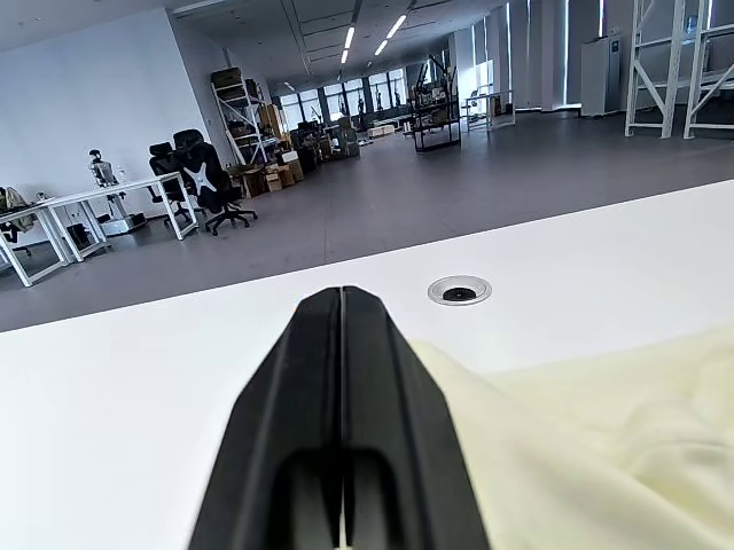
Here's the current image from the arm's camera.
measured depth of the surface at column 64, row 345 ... 45.5 centimeters
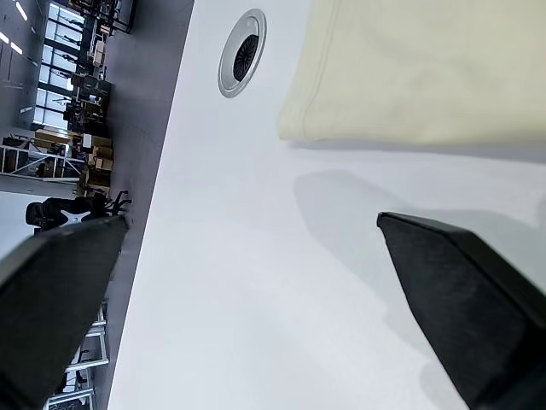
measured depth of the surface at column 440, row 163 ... 11.0 centimeters
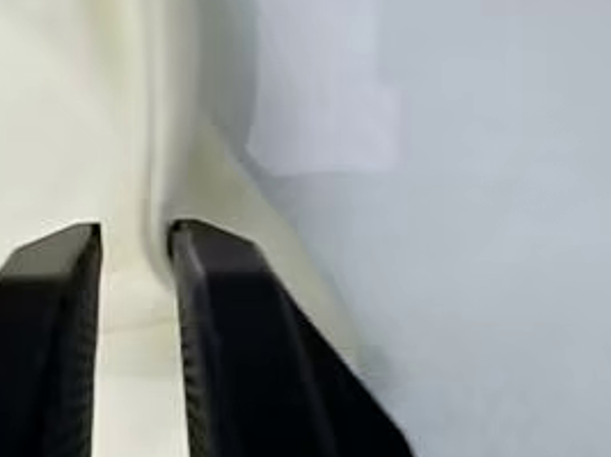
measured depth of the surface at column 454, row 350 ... 13.4 centimeters
